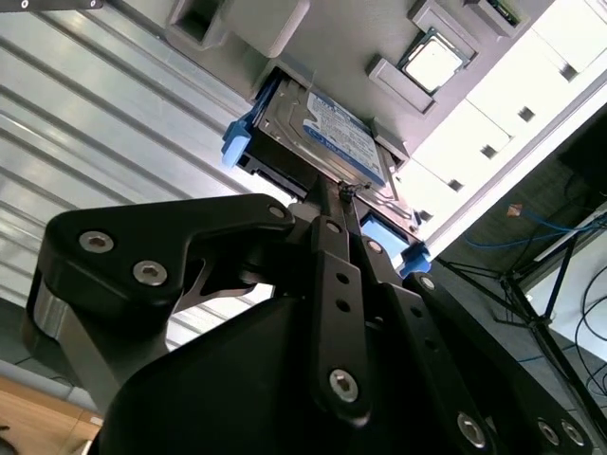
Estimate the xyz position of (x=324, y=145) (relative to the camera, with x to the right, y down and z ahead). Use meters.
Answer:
(0.012, -0.042, 0.199)

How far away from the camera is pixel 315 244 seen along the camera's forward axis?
10.7 centimetres

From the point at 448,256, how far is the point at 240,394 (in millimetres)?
1416

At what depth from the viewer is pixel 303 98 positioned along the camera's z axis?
0.24 m

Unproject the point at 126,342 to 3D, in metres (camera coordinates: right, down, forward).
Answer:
(-0.034, 0.023, 0.072)

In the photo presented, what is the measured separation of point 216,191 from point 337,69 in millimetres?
155

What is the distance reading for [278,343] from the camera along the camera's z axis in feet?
0.25

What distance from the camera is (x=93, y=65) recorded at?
11.95 inches

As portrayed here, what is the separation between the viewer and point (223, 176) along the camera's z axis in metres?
0.35

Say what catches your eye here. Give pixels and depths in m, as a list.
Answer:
- small silver chip (431, 63): 0.275 m

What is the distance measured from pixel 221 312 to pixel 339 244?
14.09 inches

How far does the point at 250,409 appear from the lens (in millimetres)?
61

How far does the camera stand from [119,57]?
0.982ft

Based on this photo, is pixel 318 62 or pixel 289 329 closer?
pixel 289 329

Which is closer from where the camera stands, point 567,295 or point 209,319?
point 209,319

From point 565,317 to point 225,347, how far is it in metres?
1.59

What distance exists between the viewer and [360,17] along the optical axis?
0.27m

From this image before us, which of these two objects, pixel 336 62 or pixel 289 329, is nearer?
pixel 289 329
